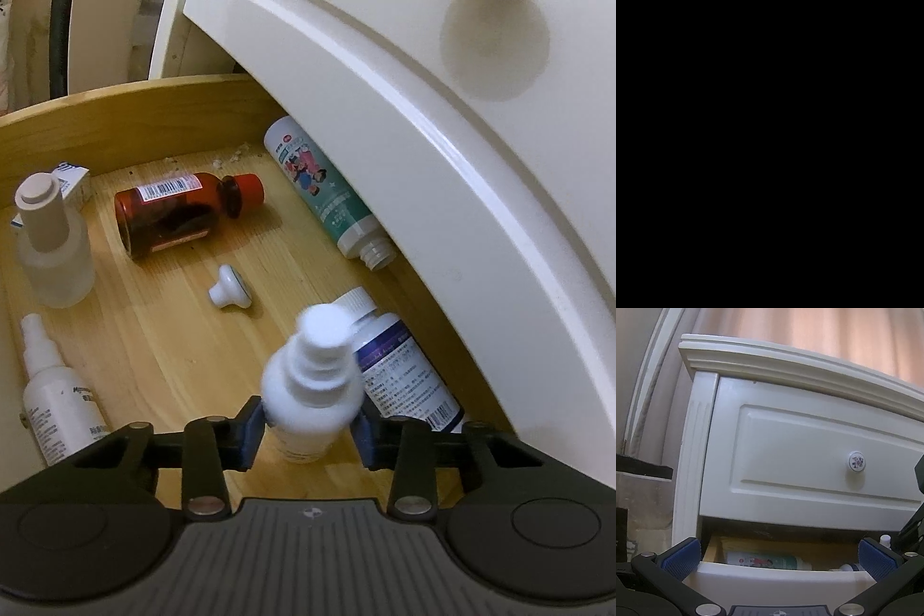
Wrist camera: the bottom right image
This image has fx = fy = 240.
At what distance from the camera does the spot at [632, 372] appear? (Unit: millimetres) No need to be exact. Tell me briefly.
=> Looks like 737 millimetres.
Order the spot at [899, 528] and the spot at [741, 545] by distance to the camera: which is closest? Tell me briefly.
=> That would be the spot at [899, 528].
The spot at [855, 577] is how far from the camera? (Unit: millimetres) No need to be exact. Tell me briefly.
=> Estimated at 147 millimetres.
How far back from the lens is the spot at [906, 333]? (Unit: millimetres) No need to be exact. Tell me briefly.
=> The spot at [906, 333] sits about 946 millimetres away.
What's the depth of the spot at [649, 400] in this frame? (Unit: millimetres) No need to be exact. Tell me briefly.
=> Roughly 739 millimetres from the viewpoint.
